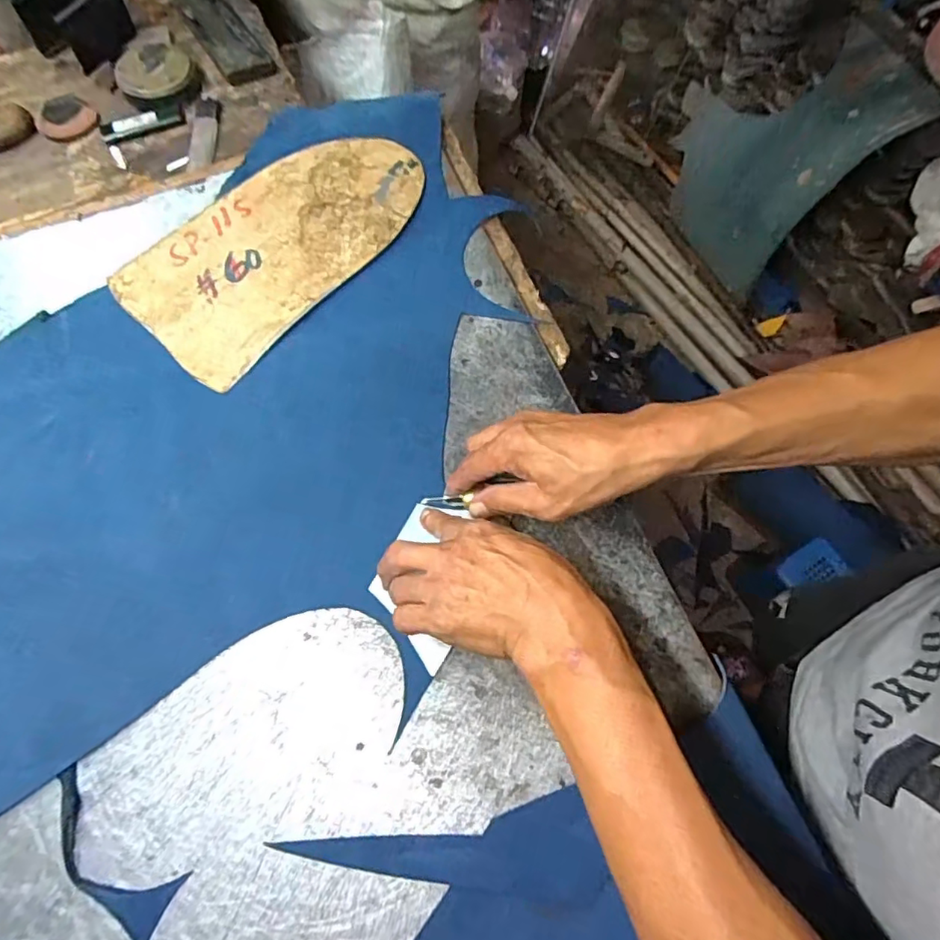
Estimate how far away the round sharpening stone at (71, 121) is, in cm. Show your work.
Edge pixels: (36, 120), (99, 119)
Actual span ≈ 6.3 cm
Span in the image = √((99 - 36)² + (120 - 119)²) = 63 px
Focal length ≈ 570 px
Distance from the camera = focal length · actual span / span in the image = 570 · 6.3 / 63 = 57.0 cm
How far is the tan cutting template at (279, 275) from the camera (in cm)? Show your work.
Edge pixels: (161, 345), (392, 140)
Actual span ≈ 27.4 cm
Span in the image = √((392 - 161)² + (345 - 140)²) = 309 px
Distance from the camera = focal length · actual span / span in the image = 570 · 27.4 / 309 = 50.5 cm
